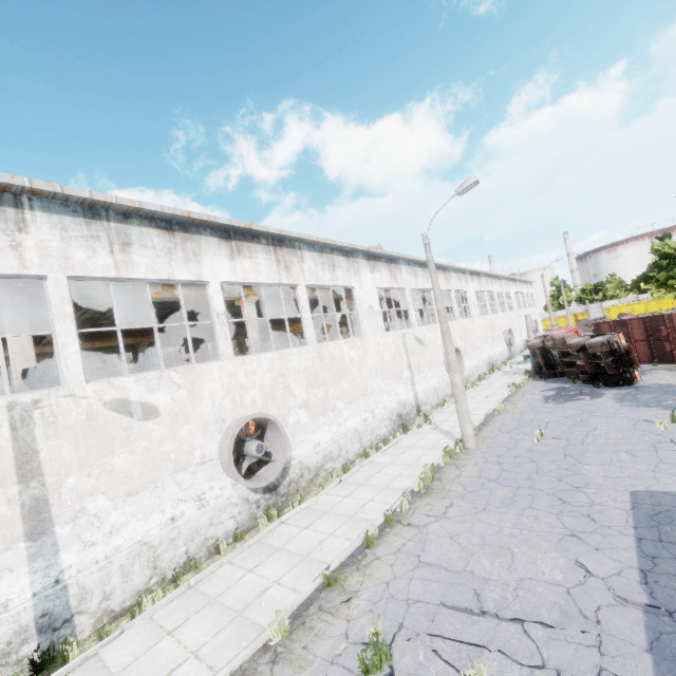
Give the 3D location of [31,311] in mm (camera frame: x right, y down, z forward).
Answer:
(-15589, -1368, 17172)

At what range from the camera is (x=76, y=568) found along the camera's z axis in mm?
7277

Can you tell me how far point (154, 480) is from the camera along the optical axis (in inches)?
344

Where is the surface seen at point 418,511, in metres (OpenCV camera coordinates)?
(2.31, 4.96, 9.66)

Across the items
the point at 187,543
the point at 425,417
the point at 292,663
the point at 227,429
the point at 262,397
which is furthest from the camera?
the point at 425,417

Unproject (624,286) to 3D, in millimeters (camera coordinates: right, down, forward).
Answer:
(59656, -10657, 70312)

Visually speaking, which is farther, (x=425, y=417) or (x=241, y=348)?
(x=241, y=348)

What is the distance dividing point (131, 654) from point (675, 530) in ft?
36.4

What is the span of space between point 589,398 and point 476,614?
50.6 ft

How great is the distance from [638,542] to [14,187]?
49.5ft

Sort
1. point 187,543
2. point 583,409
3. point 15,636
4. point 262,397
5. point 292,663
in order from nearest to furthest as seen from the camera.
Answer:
point 292,663
point 15,636
point 187,543
point 262,397
point 583,409

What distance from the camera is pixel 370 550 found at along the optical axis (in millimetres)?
8297

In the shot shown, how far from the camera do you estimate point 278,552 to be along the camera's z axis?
29.6ft

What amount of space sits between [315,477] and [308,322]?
6.14 meters

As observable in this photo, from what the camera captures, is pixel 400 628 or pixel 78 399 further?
pixel 78 399

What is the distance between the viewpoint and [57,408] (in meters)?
7.52

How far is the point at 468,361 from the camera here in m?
28.1

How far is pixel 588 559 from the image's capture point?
650 centimetres

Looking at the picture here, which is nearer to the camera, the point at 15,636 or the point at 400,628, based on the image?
the point at 400,628

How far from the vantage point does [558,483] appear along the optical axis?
9.66 meters

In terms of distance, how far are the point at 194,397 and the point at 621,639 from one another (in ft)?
33.1

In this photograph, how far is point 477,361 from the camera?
29906 millimetres

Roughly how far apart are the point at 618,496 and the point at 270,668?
871cm
